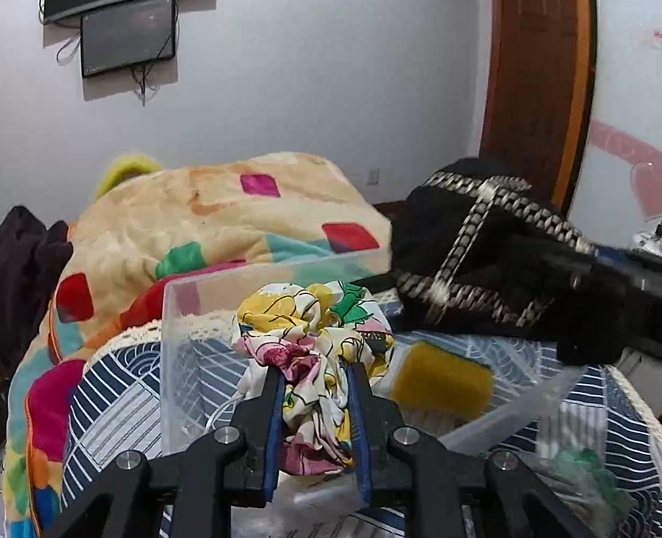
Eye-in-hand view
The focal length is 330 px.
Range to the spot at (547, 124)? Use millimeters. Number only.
1489
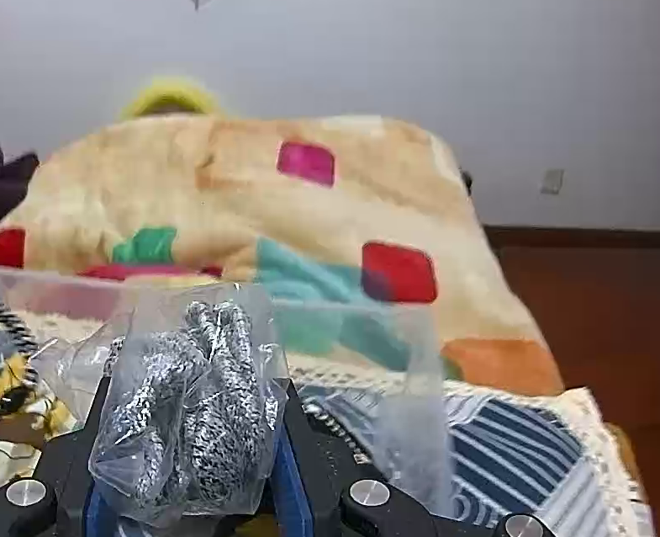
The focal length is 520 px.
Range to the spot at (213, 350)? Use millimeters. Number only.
105
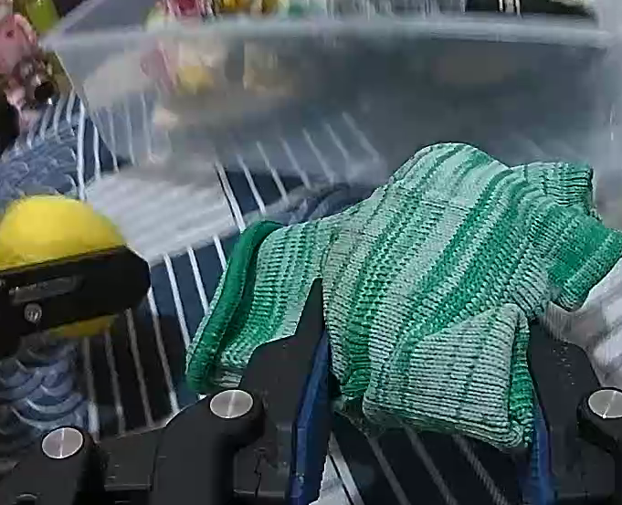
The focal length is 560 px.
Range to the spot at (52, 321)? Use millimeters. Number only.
145
